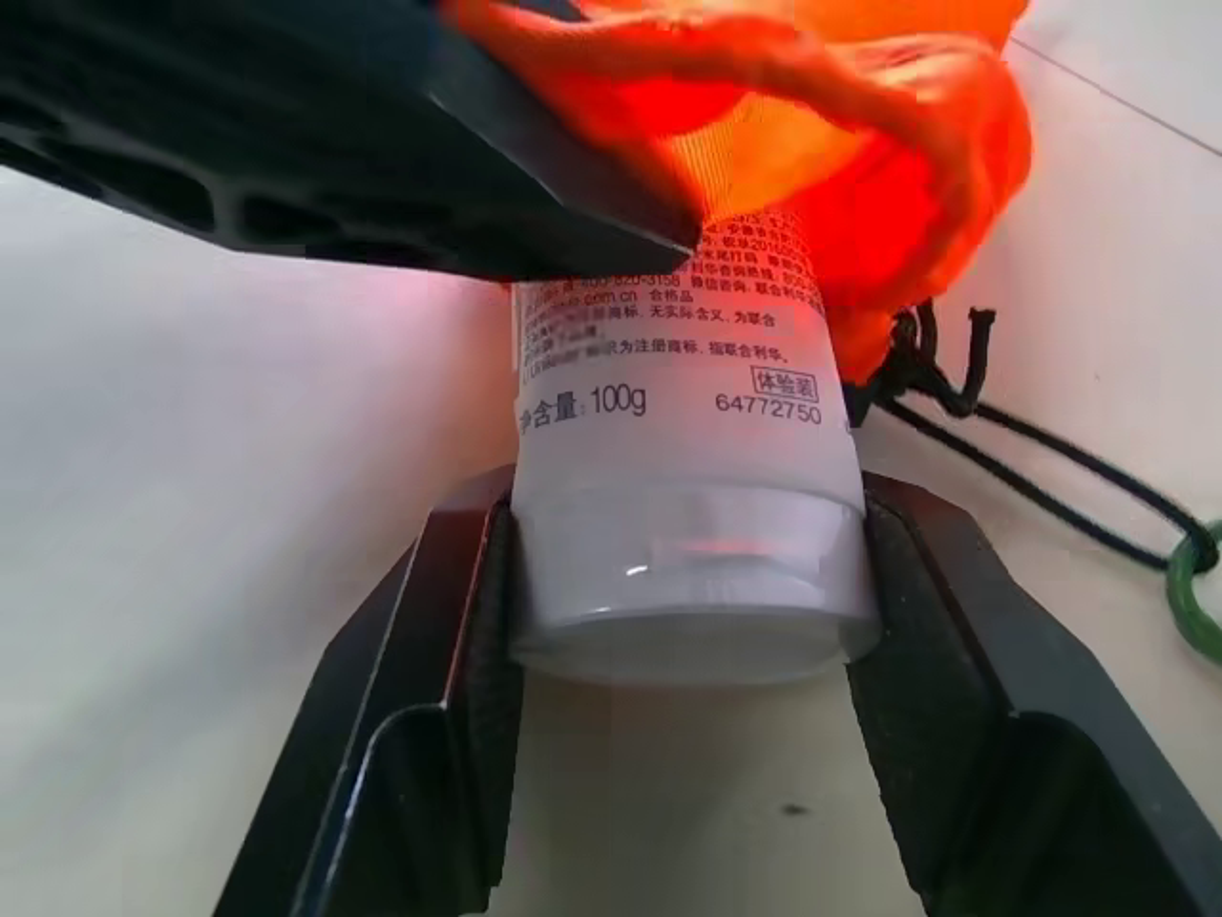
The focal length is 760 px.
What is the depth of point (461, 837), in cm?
6.5
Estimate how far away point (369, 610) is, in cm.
6.7
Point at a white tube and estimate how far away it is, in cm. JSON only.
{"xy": [673, 476], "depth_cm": 7.4}
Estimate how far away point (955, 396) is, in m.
0.113
